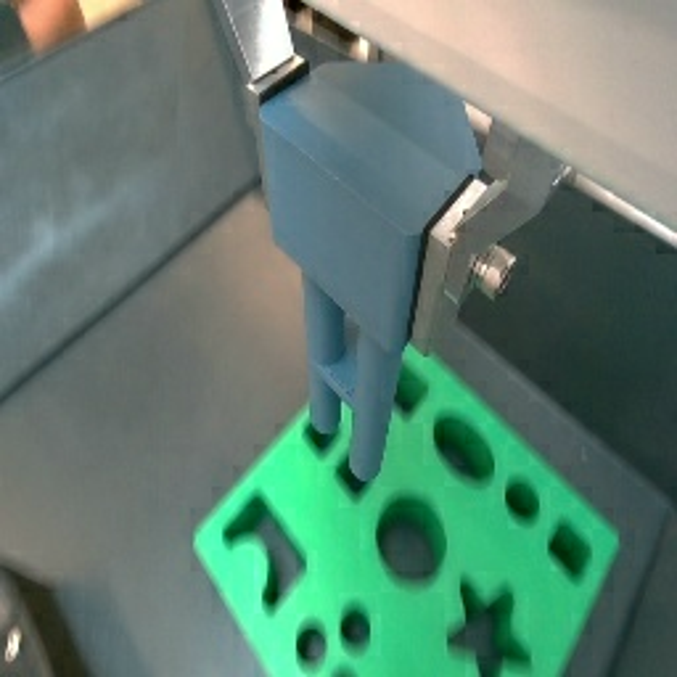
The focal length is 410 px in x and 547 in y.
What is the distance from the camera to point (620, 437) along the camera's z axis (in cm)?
38.1

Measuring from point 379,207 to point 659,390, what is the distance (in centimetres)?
34.8

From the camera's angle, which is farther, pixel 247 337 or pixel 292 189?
pixel 247 337

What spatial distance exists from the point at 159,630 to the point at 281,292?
0.928 ft

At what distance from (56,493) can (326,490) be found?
0.265 m

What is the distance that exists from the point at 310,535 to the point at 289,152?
0.810ft

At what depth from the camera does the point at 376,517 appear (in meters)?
0.324

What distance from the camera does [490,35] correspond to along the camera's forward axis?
68mm

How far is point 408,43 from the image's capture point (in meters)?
0.079

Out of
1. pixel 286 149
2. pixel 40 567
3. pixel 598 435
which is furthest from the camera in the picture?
pixel 598 435

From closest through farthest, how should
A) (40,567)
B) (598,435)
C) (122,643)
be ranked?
(122,643), (40,567), (598,435)

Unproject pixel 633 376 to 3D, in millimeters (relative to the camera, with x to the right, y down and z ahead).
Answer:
(258, 25, 349)

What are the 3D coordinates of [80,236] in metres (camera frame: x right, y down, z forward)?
(-0.287, -0.088, 0.470)

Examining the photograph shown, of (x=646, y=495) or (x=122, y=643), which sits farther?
(x=646, y=495)

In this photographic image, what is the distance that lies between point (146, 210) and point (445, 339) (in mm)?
377

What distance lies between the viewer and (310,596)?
30.0cm

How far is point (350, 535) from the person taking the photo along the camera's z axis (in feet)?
1.044

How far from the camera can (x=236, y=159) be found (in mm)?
567

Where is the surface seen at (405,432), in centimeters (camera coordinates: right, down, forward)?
(6.5, 6.1, 35.6)

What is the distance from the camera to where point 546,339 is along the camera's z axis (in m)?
0.392

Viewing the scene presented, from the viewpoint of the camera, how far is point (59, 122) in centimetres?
45.8

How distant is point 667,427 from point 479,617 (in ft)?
0.659

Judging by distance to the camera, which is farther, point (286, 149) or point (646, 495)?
point (646, 495)
